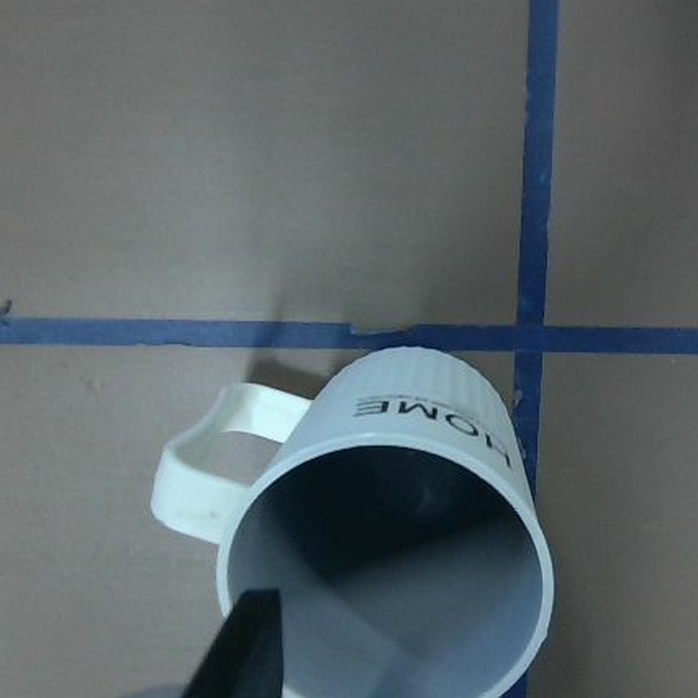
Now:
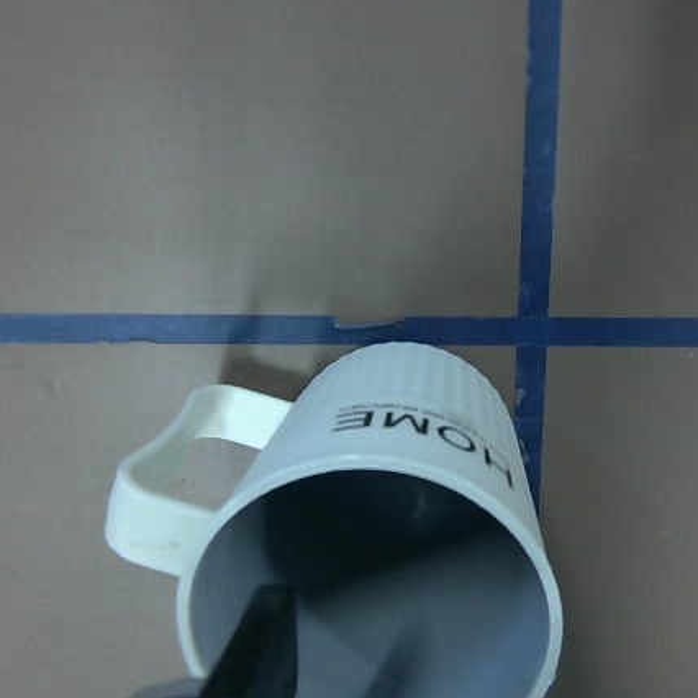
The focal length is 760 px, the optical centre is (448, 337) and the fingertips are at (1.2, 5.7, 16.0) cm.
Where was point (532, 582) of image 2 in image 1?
[527, 553]
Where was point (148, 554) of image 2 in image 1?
[190, 523]
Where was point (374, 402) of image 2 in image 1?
[389, 393]
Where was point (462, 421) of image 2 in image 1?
[467, 412]
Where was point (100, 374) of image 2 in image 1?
[137, 374]
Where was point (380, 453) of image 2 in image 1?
[396, 432]
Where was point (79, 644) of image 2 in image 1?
[107, 627]
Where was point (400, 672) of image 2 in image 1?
[410, 640]
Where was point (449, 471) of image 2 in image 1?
[456, 448]
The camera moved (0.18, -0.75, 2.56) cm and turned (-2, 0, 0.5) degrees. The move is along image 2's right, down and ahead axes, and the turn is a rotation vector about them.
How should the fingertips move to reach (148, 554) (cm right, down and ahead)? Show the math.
Match in image 1: (190, 523)
Lens distortion: small
Without the rotation = (190, 523) rotated by (2, 0, -0.5) degrees = (194, 497)
Parallax in y = 497 − 554 = -57 px
Pixels from centre = 497 − 337 = 160 px
Depth = (focal length × move down − pixels from centre × move ahead) / parallax = (760 × (-0.75) − 160 × 2.56) / (-57) = (-570 − 409.6) / (-57) = -979.6 / (-57) = 17.2 cm
Right of the camera = (x − centre x) × depth / focal length = (148 − 448) × 17.2 / 760 = -6.8 cm
Down from the camera = (y − centre y) × depth / focal length = (554 − 337) × 17.2 / 760 = 4.9 cm
Offset = (right, down, depth) − fingertips = (-6.8, 4.9, 17.2) − (1.2, 5.7, 16.0) = (-8.0, -0.8, 1.2) cm
Between the fingers? no
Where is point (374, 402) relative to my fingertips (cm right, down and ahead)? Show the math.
Match in image 1: (389, 393)
Lens distortion: small
Without the rotation = (389, 393) rotated by (2, 0, -0.5) degrees = (389, 367)
Parallax in y = 367 − 402 = -35 px
Pixels from centre = 367 − 337 = 30 px
Depth = (focal length × move down − pixels from centre × move ahead) / parallax = (760 × (-0.75) − 30 × 2.56) / (-35) = (-570 − 76.8) / (-35) = -646.8 / (-35) = 18.5 cm
Right of the camera = (x − centre x) × depth / focal length = (374 − 448) × 18.5 / 760 = -1.8 cm
Down from the camera = (y − centre y) × depth / focal length = (402 − 337) × 18.5 / 760 = 1.6 cm
Offset = (right, down, depth) − fingertips = (-1.8, 1.6, 18.5) − (1.2, 5.7, 16.0) = (-3.0, -4.1, 2.5) cm
Between the fingers? no
